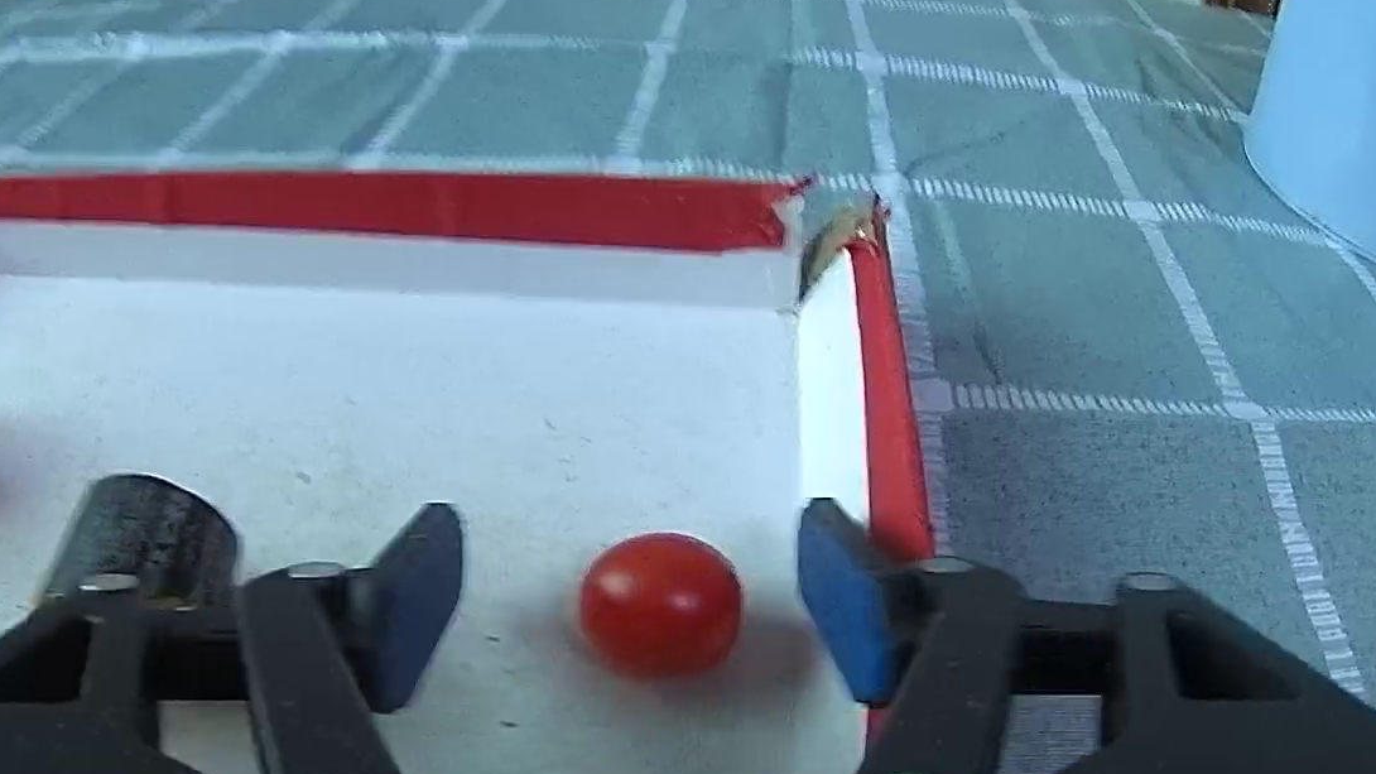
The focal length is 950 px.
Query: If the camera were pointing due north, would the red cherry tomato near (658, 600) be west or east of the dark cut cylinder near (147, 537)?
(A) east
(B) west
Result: A
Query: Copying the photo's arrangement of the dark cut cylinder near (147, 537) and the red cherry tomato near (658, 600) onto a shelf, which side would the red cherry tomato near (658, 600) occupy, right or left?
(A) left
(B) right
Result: B
